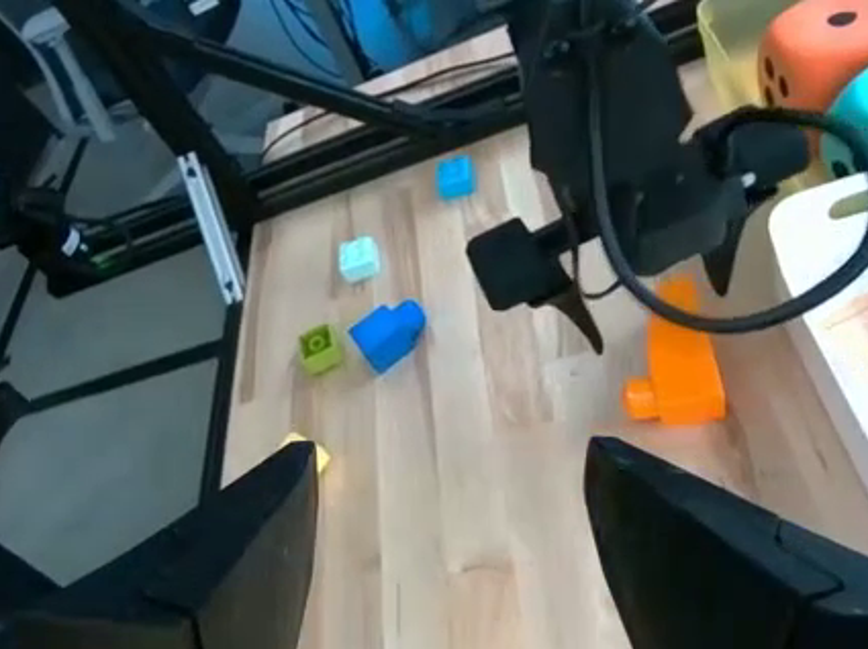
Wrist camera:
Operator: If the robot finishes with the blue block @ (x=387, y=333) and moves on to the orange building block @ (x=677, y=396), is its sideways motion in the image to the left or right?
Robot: right
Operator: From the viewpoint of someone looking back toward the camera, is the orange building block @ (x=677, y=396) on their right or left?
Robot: left
